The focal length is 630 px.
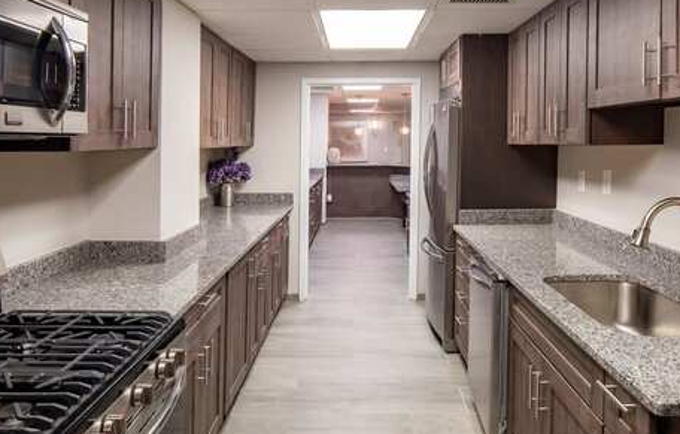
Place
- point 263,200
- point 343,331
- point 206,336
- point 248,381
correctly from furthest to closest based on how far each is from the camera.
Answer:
point 263,200
point 343,331
point 248,381
point 206,336

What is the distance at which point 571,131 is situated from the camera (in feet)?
9.90

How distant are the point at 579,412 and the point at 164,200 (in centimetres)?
207

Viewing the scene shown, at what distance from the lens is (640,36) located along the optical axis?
7.36 ft

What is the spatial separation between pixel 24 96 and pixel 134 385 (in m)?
0.80

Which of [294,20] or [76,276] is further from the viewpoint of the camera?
[294,20]

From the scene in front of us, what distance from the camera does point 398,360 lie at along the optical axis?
423cm

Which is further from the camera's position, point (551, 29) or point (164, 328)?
point (551, 29)

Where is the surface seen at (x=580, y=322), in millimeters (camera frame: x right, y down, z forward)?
(744, 326, 1946)

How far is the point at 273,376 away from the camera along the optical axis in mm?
3927

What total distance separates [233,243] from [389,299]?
2.63 metres

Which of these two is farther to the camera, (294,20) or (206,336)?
(294,20)

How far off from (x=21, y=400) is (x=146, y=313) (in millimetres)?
701

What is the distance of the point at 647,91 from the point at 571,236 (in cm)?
177

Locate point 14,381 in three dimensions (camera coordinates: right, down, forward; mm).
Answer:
(-773, 388, 1525)

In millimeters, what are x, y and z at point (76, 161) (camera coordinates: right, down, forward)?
(-1205, -254, 2898)

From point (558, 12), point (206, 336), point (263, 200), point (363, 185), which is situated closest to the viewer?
point (206, 336)

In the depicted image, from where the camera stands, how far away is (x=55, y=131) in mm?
1777

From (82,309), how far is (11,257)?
451 mm

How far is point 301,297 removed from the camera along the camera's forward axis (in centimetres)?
582

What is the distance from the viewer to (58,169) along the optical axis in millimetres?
2730

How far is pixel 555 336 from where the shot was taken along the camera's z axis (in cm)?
211

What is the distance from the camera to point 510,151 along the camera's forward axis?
4338mm
